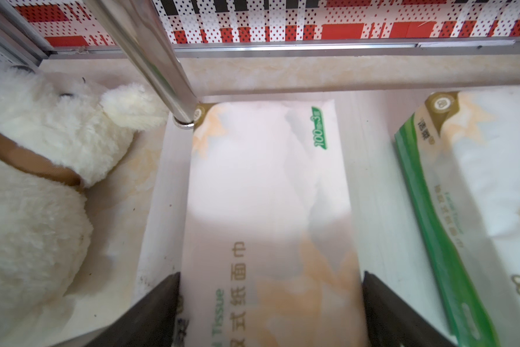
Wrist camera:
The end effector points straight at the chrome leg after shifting 7 cm left and 9 cm up.
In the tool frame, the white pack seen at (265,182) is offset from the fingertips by 0 cm left, 4 cm up and 2 cm forward.
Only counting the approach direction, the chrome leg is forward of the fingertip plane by 8 cm.
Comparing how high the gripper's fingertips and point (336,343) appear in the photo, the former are higher.
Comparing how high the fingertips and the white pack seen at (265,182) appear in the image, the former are lower.
